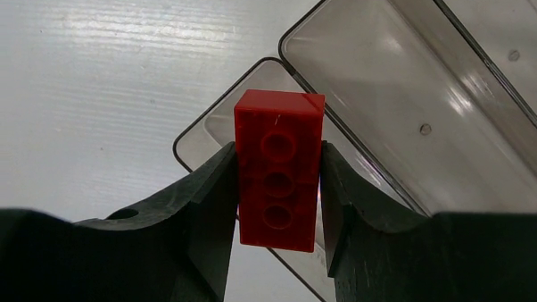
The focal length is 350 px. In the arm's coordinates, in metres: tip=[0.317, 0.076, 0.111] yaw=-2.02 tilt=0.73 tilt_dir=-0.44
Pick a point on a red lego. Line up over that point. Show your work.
Red lego: at (278, 123)
Where the gripper would land: (279, 150)
Error right in the image ≈ 0.001 m
Error up in the image ≈ 0.015 m
Image right, in the arm's axes = (cos(yaw), sin(yaw)) = (cos(-2.02), sin(-2.02)) = (-0.434, -0.901)
Image up, in the arm's axes = (-sin(yaw), cos(yaw)) = (0.901, -0.434)
Move = error right * image right + error up * image up = 0.001 * (-0.434, -0.901) + 0.015 * (0.901, -0.434) = (0.013, -0.007) m
New position = tip + move = (0.317, 0.076) + (0.013, -0.007) = (0.330, 0.069) m
Distance to move = sqrt(0.013^2 + (-0.007)^2) = 0.015 m
Already lined up (within 0.02 m)? 0.015 < 0.02, so yes
